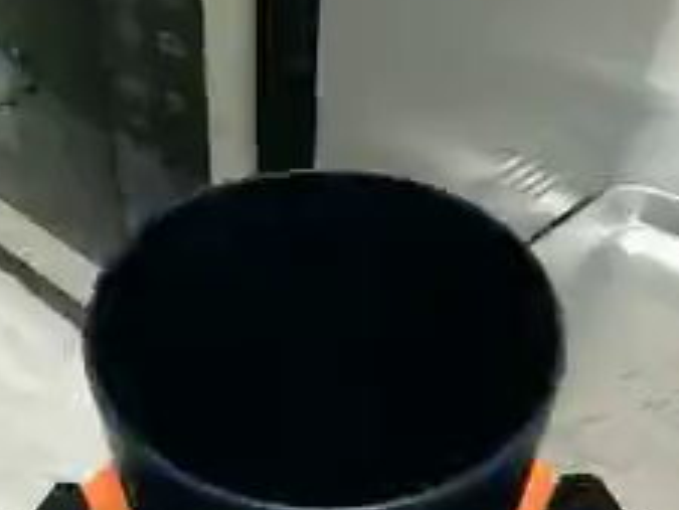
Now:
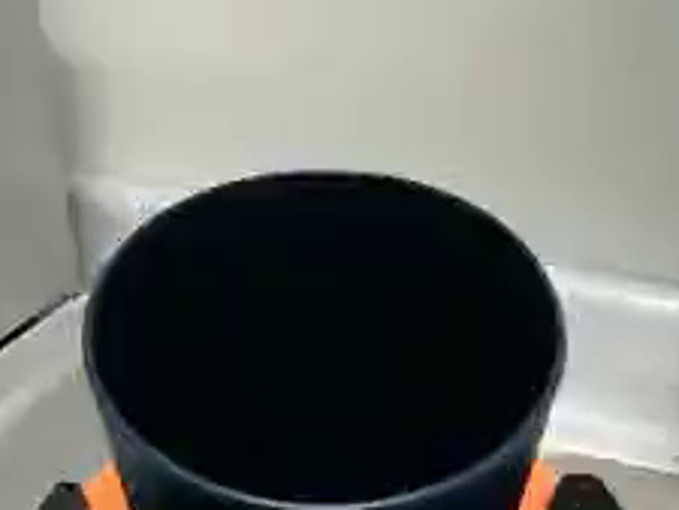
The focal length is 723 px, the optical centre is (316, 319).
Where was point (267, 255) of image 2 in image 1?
moved
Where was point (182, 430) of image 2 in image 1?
moved
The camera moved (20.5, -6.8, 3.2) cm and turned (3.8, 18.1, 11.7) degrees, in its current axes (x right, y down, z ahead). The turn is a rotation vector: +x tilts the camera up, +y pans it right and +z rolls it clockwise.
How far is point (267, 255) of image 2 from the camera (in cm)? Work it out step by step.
In image 1: it moved, so can't triangulate
Estimated depth: about 13.9 cm
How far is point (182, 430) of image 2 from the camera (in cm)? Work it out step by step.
In image 1: it moved, so can't triangulate
Estimated depth: about 14.7 cm
